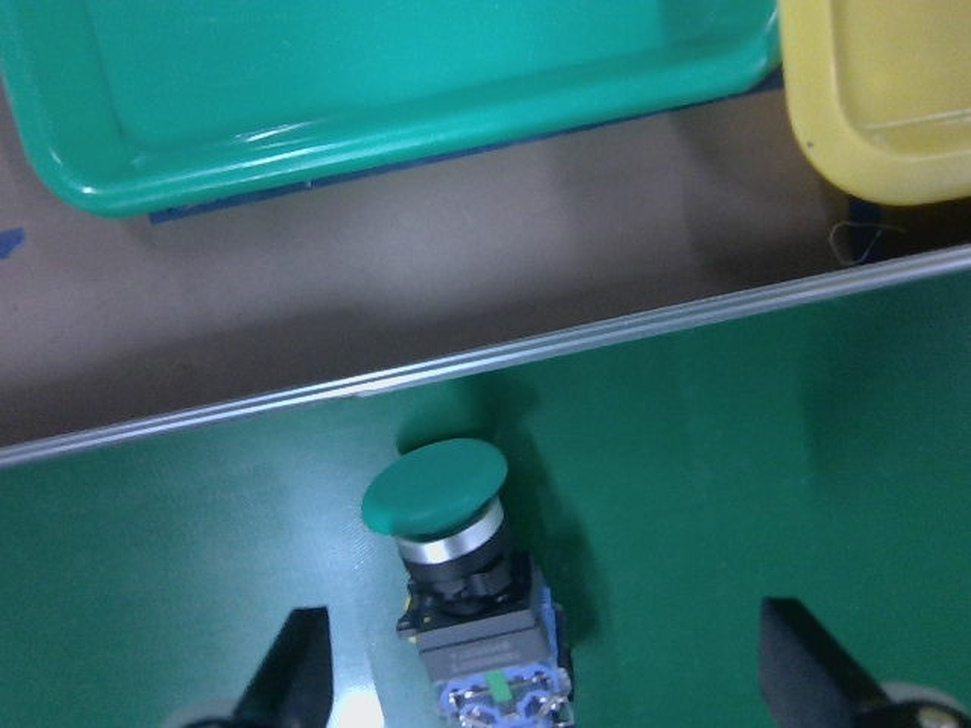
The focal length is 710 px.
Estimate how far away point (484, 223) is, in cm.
25.0
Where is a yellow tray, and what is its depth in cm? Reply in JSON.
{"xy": [877, 69], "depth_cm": 22.5}
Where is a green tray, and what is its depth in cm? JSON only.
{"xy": [153, 105], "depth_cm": 24.8}
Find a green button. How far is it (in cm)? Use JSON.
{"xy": [427, 493], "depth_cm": 18.5}
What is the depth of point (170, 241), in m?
0.262
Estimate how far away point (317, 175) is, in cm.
22.9
